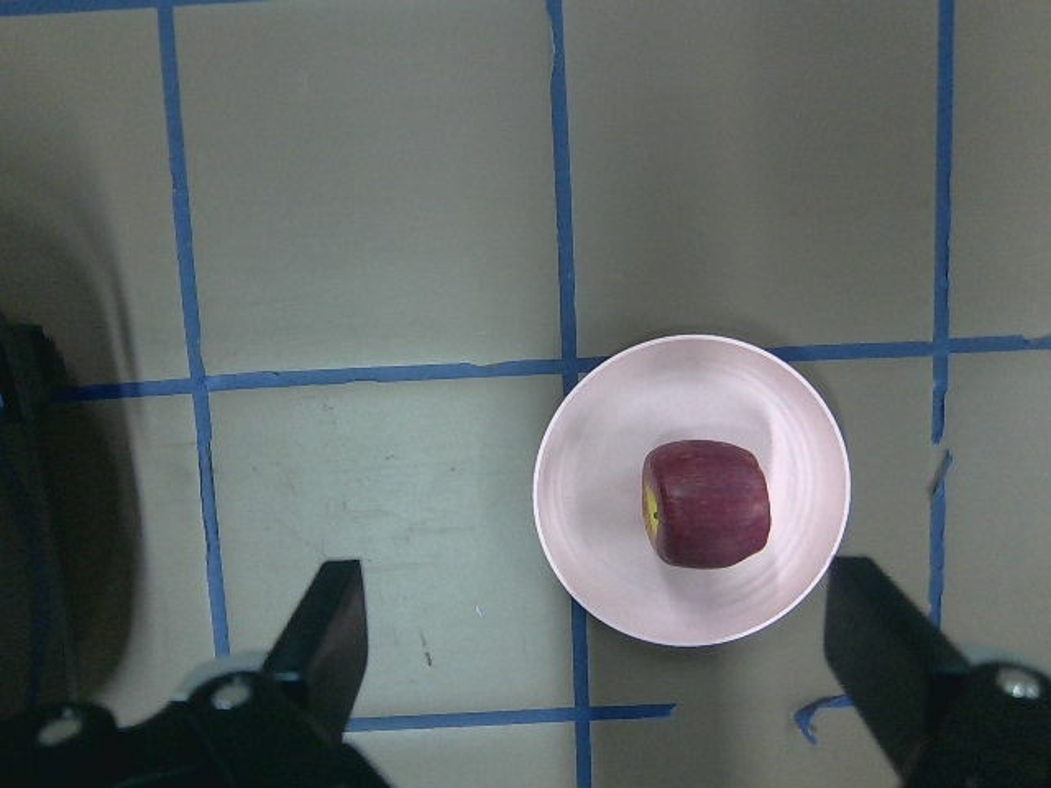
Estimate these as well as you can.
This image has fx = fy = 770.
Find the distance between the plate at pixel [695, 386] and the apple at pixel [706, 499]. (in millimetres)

About 93 millimetres

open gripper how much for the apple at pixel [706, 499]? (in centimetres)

About 7.3 centimetres

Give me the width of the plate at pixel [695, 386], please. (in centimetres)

About 19.6 centimetres

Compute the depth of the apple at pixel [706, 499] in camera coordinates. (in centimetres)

About 42.2 centimetres

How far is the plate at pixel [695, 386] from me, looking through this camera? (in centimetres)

About 49.0 centimetres

